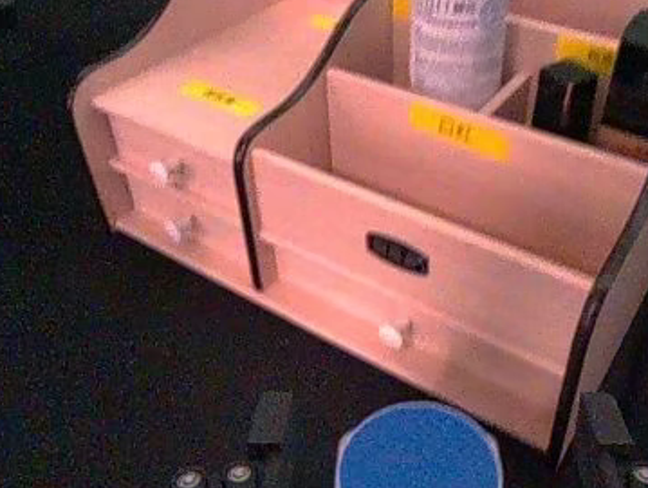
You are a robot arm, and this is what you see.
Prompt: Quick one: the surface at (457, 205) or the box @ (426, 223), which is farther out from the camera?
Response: The surface at (457, 205)

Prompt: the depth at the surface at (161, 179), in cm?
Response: Roughly 37.2 centimeters

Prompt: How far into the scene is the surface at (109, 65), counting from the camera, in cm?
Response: Roughly 37.9 centimeters

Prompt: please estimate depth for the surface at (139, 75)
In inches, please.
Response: Roughly 15.5 inches

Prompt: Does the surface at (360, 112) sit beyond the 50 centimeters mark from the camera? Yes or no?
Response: No

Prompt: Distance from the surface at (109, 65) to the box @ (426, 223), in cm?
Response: Roughly 20.2 centimeters

